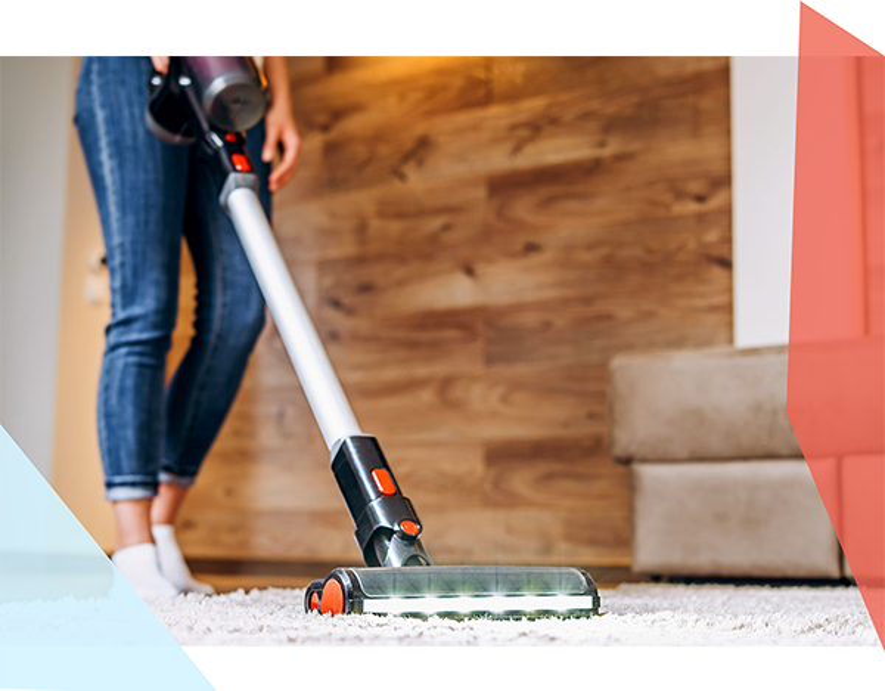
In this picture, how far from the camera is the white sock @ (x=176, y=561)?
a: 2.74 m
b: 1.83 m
a
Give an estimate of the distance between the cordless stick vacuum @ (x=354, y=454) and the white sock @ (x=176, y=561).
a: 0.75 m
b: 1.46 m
a
